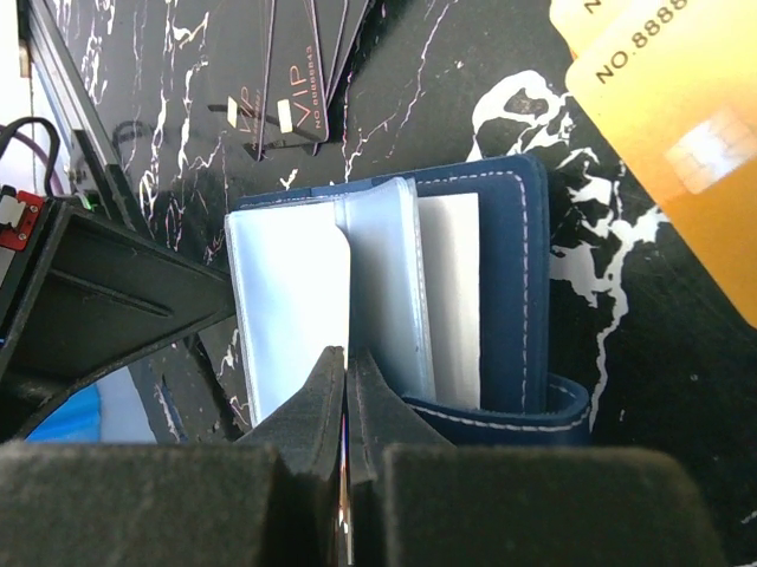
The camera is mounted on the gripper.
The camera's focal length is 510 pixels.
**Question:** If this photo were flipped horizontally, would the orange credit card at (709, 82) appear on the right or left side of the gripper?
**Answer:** Left.

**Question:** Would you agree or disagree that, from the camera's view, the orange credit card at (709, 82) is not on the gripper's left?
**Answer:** Agree.

